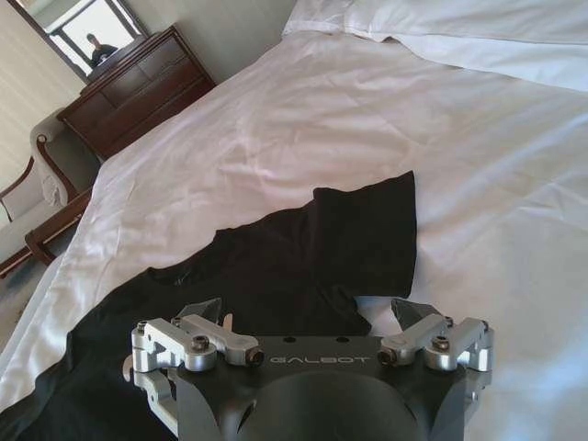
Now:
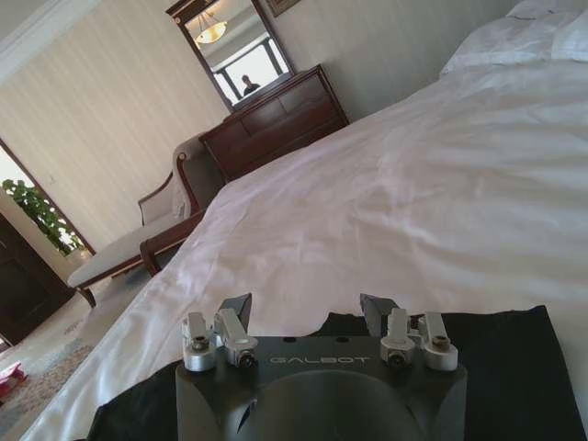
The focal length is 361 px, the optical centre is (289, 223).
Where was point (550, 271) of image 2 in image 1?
[327, 179]
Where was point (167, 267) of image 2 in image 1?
[71, 245]
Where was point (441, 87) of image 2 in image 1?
[280, 51]
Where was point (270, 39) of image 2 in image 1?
out of view
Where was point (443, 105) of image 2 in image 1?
[280, 70]
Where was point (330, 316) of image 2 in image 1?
[214, 235]
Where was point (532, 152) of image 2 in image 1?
[326, 108]
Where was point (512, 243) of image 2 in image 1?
[312, 168]
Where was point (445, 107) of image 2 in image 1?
[280, 73]
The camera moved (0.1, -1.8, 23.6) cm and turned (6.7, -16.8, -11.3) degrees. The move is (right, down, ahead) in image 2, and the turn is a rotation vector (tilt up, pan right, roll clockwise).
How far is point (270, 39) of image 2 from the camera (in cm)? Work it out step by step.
In image 1: out of view, so can't triangulate
Estimated depth ≈ 306.5 cm
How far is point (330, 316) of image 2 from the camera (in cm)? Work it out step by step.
In image 1: (214, 235)
Lens distortion: small
Corrected for the turn = (214, 235) rotated by (-6.7, 16.8, 11.3) degrees = (315, 273)
Parallax in y = 273 - 316 = -43 px
Pixels from centre = 273 - 223 = 50 px
Depth = (focal length × move down - pixels from centre × move ahead) / parallax = (361 × (-1.8) - 50 × 23.6) / (-43) = (-649.8 - 1180) / (-43) = -1829.8 / (-43) = 42.6 cm
